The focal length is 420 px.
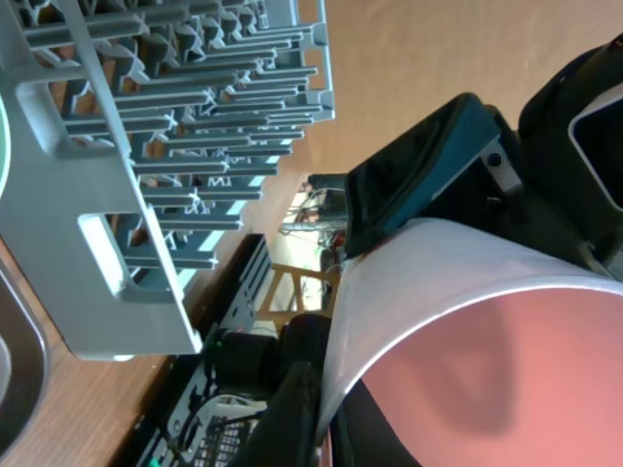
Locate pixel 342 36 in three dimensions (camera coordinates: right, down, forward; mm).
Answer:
(56, -358, 766)

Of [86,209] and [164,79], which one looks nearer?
[86,209]

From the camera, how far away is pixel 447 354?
0.138m

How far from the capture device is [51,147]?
21.4 cm

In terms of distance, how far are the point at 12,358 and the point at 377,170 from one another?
0.815 feet

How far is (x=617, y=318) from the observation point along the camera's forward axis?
0.097 meters

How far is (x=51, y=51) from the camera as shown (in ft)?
0.645

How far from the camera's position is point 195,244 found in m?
0.341

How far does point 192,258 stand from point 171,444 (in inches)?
7.74

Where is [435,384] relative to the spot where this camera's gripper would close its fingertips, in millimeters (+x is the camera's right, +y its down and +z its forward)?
(40, 15, 41)

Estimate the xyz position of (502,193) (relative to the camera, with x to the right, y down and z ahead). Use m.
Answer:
(0.079, -0.016, 0.171)

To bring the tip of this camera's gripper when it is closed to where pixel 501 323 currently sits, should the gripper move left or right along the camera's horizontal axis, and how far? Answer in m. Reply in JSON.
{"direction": "right", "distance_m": 0.059}

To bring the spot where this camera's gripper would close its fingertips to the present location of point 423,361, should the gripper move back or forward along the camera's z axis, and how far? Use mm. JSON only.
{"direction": "forward", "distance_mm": 43}

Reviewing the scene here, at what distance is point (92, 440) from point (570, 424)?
1.095 ft

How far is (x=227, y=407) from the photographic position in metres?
0.468

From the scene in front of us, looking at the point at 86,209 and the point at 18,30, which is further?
the point at 86,209

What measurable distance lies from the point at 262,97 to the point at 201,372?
0.322 meters

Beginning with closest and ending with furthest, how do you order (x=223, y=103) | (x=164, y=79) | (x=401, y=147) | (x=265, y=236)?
(x=401, y=147) < (x=164, y=79) < (x=223, y=103) < (x=265, y=236)

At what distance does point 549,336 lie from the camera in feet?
0.390

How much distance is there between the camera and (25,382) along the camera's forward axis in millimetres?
261

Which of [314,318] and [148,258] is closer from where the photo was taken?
[148,258]

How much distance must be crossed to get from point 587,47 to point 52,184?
817 millimetres

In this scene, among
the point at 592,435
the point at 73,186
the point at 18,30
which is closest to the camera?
the point at 592,435

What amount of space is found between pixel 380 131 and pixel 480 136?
28.43 inches

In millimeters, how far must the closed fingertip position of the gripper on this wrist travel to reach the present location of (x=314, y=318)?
342

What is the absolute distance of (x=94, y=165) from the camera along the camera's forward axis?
21.2 centimetres

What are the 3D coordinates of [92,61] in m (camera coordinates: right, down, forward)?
(-0.095, -0.075, 0.184)
